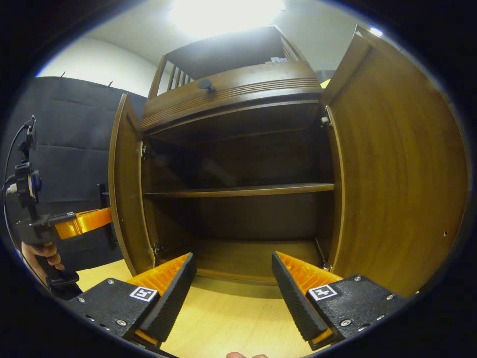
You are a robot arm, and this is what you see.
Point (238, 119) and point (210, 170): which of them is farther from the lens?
point (210, 170)
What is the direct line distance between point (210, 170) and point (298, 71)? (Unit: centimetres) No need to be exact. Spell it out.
forty-five centimetres
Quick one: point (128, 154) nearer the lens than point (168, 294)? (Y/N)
N
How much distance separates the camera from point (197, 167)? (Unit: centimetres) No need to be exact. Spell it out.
fifty-eight centimetres
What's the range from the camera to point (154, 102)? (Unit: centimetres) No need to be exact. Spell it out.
thirty-three centimetres
